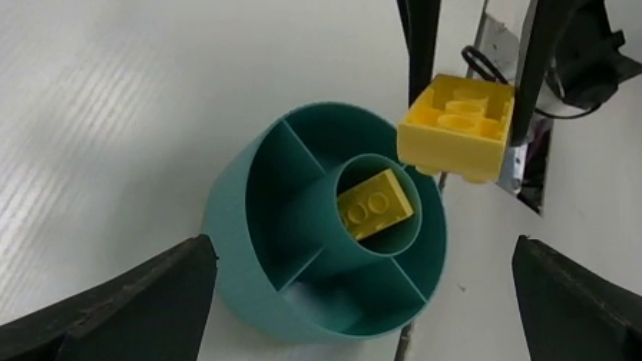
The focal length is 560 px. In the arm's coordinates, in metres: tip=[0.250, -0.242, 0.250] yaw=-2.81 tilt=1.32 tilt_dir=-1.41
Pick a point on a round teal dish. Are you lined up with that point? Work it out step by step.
Round teal dish: at (245, 267)
Going straight down, the gripper lands at: (152, 346)
Gap right in the image ≈ 0.029 m
Gap up in the image ≈ 0.037 m
Image right, in the arm's axes = (cos(yaw), sin(yaw)) = (cos(-2.81), sin(-2.81)) = (-0.946, -0.326)
Image up, in the arm's axes = (-sin(yaw), cos(yaw)) = (0.326, -0.946)
Move = gap right × image right + gap up × image up = 0.029 × (-0.946, -0.326) + 0.037 × (0.326, -0.946) = (-0.015, -0.044) m
Goal = tip + move = (0.250, -0.242) + (-0.015, -0.044) = (0.235, -0.286) m
Distance to move = √((-0.015)² + (-0.044)²) = 0.046 m
Lined up (within 0.02 m)? 0.046 ≥ 0.02, so no
